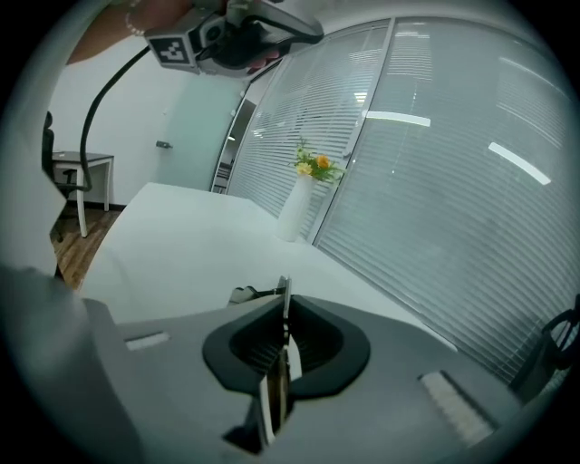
The depth of the spot at (396, 217) is 36.2 centimeters.
The camera is separated from the spot at (299, 125) by 66.3 centimeters.
The spot at (299, 125) lies at a distance from the spot at (357, 220) of about 62.5 centimeters.
In this image, the depth of the spot at (225, 146) is roughly 174.4 centimeters.
The distance from the camera to the spot at (357, 220) is 44.9 centimeters.
